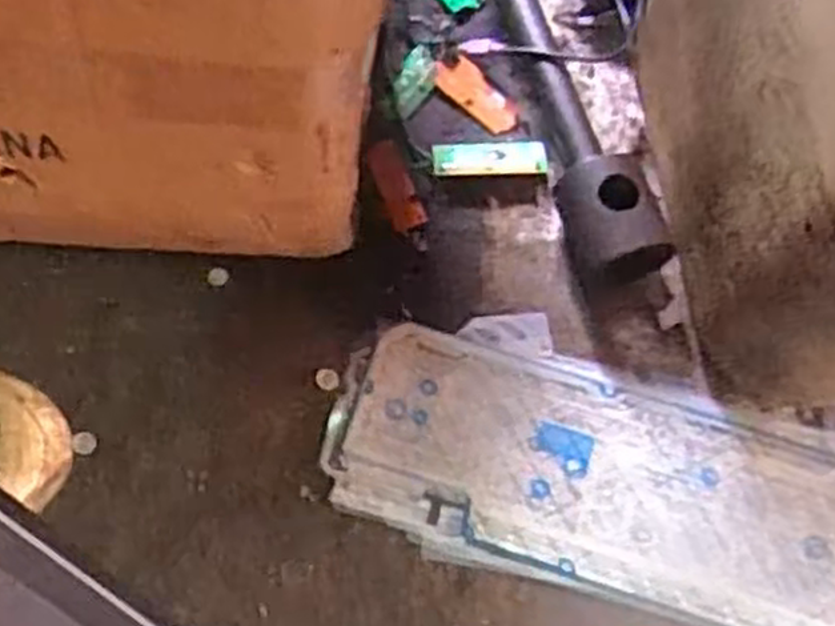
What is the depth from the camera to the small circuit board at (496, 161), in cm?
69.9
